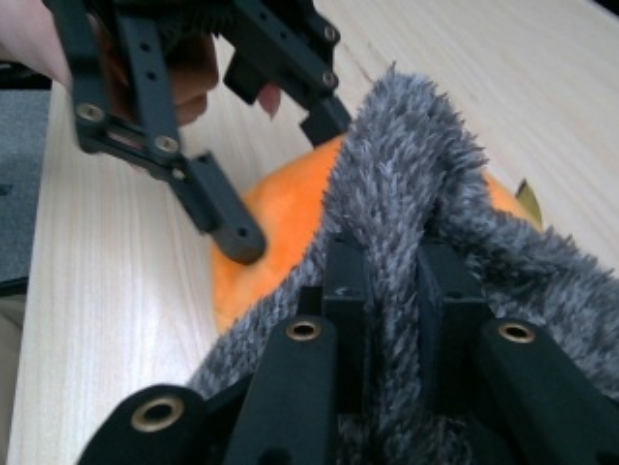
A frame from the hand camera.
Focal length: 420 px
Does the camera see the spot at <180, 237> from a shorter distance than the spot at <397, 64>? Answer yes or no.

Yes.

Does the camera see the spot at <260, 173> from a shorter distance than the spot at <163, 372>? Answer yes or no.

No.

Does the camera see the spot at <370, 390> from a shorter distance than the spot at <147, 365>? Answer yes or no.

Yes.

